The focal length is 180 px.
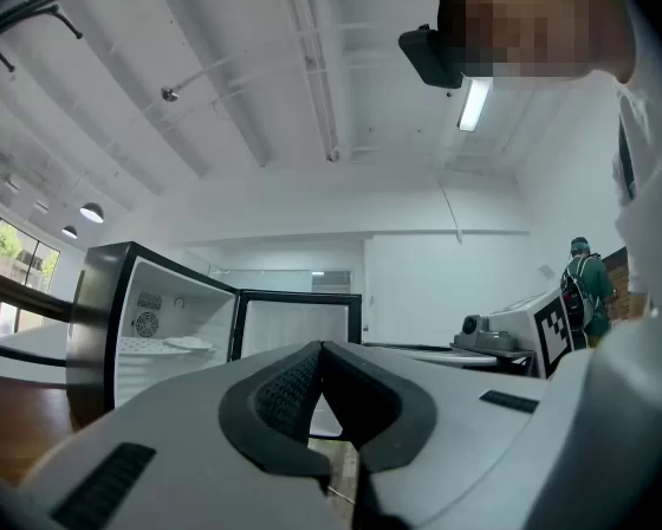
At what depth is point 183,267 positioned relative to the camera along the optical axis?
0.44 m

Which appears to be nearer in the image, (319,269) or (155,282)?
(155,282)

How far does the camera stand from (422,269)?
7.793 feet

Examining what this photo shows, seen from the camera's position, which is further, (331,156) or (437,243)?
(331,156)

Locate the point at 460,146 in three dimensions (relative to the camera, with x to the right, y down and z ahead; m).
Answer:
(2.320, -2.062, 2.410)

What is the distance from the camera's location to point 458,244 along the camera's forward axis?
2425 mm

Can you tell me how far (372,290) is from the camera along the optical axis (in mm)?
2361

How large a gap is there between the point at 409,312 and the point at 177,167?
5115 millimetres

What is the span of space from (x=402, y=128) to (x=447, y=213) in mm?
1586

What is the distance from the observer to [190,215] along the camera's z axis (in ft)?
9.84

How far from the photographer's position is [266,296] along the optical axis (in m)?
0.69

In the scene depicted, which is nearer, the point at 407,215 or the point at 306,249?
the point at 407,215

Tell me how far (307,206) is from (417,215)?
1.73 m

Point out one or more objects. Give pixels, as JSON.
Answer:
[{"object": "small black fridge", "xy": [142, 321]}]

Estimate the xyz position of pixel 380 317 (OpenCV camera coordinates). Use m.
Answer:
(0.639, 0.685, 2.251)

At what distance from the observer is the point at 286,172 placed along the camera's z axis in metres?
3.04

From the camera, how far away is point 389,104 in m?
2.04

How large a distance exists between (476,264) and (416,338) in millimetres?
1462
